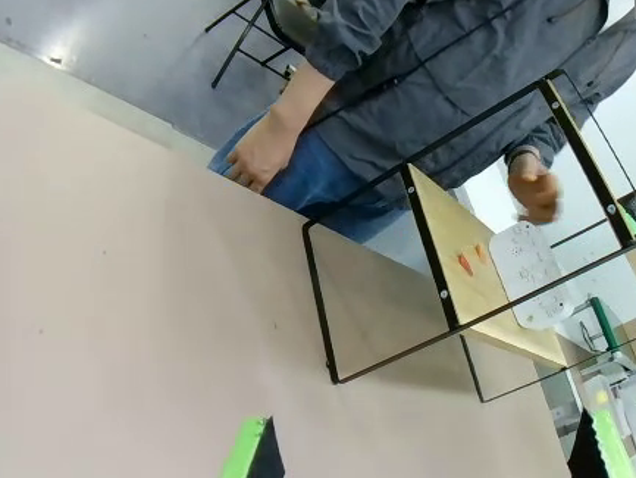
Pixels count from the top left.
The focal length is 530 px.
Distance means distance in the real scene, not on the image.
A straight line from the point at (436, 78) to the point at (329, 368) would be 38.1 cm long.
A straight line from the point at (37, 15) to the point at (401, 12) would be 134.7 cm long.
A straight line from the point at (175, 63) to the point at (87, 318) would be 172.1 cm long.
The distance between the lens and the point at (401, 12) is 62.2 cm.
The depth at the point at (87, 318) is 36.9 cm.
